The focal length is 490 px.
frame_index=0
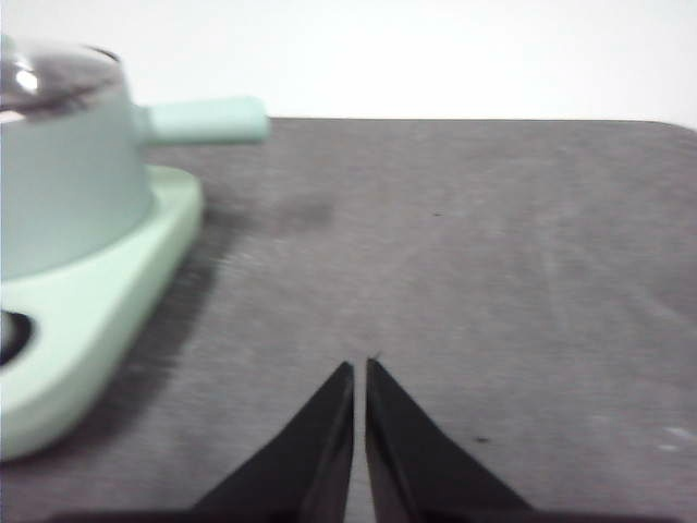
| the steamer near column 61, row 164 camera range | 10 in. |
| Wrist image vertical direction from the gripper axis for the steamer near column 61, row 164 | Up. |
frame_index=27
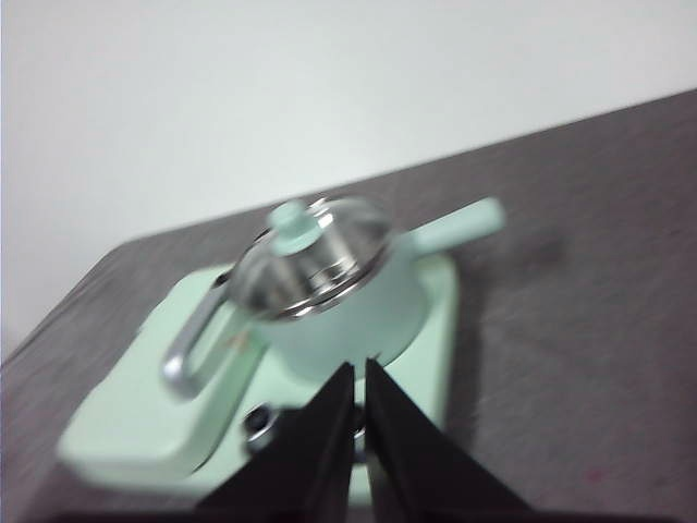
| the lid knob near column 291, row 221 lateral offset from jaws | 2 in left. |
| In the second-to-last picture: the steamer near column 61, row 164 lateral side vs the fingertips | Left. |
